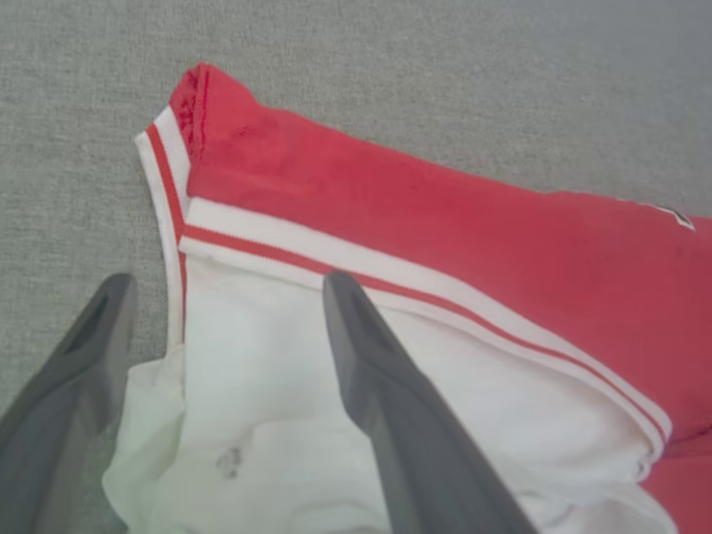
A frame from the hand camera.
<question>What's the distance from my viewpoint to point x=626, y=409? Answer in mm.</question>
<answer>171 mm</answer>
<question>What's the straight distance from point x=384, y=103 over to point x=89, y=378? Answer in mm.</question>
<answer>169 mm</answer>
<question>i need the depth for point x=89, y=378
Answer in mm.</question>
<answer>70 mm</answer>
<question>What's the distance from my viewpoint to point x=384, y=103? Answer in mm.</question>
<answer>205 mm</answer>
<question>Give the depth of point x=638, y=24 relative to the camera. Answer in mm.</question>
<answer>321 mm</answer>
<question>Work out which of point x=386, y=83 and point x=708, y=124 is closer to the camera.</question>
<answer>point x=386, y=83</answer>
<question>how far away is point x=322, y=118 from the camera in this shot
Answer in mm.</question>
<answer>188 mm</answer>
<question>What is the direct line distance between point x=708, y=124 and point x=638, y=24? Answer in mm.</question>
<answer>76 mm</answer>
